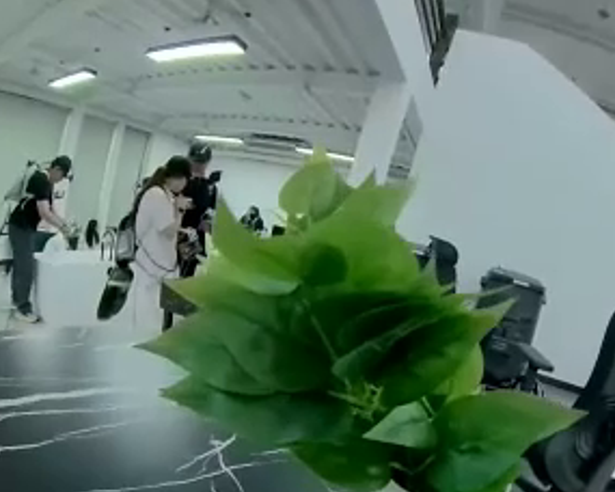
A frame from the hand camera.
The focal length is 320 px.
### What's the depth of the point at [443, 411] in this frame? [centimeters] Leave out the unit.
16.6

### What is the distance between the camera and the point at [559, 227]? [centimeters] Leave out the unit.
274.6

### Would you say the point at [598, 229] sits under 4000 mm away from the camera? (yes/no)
Yes.

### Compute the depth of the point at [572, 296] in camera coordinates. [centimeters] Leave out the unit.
260.3

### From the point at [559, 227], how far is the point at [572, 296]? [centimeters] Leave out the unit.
76.2

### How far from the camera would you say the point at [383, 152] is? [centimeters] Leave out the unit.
277.6

